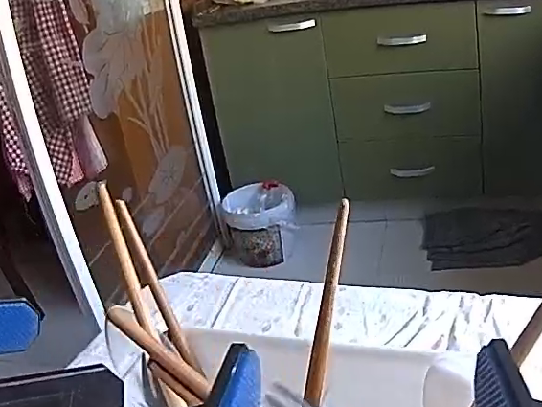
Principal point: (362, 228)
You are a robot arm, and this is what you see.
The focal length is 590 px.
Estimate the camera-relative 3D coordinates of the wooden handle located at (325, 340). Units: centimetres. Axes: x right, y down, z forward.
(-1.3, 4.5, 21.5)
